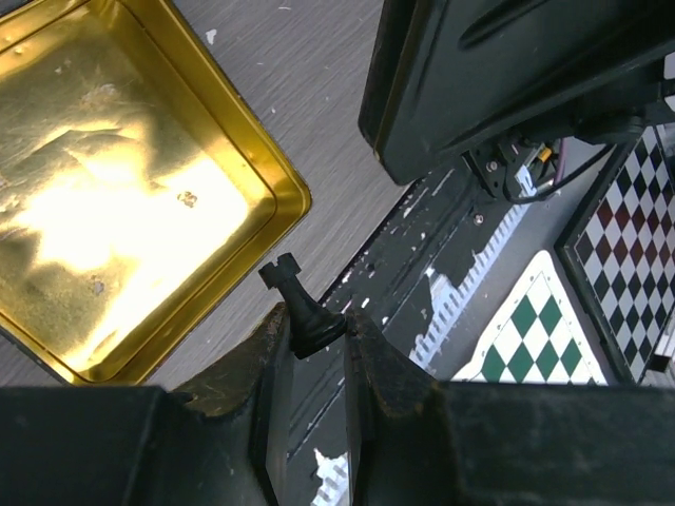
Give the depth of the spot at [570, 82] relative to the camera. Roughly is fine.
~107 mm
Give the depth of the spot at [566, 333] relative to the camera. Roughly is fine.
~556 mm
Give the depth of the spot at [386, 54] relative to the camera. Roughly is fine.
~125 mm
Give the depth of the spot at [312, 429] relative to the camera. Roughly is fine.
~351 mm
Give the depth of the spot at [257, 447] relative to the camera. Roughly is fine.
~60 mm
